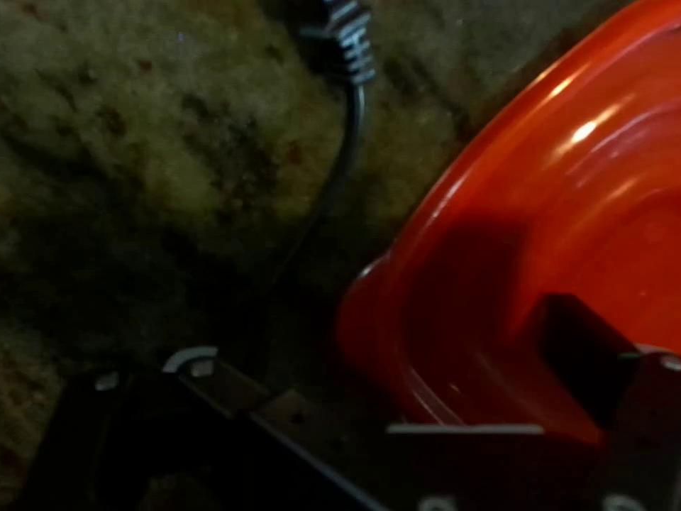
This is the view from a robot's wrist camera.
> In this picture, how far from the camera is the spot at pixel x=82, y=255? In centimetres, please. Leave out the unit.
14.6
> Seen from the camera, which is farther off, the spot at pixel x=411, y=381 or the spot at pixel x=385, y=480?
spot at pixel x=411, y=381
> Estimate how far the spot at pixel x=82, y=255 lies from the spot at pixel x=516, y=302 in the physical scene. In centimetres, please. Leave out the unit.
13.1
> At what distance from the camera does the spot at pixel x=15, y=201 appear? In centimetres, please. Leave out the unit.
13.7
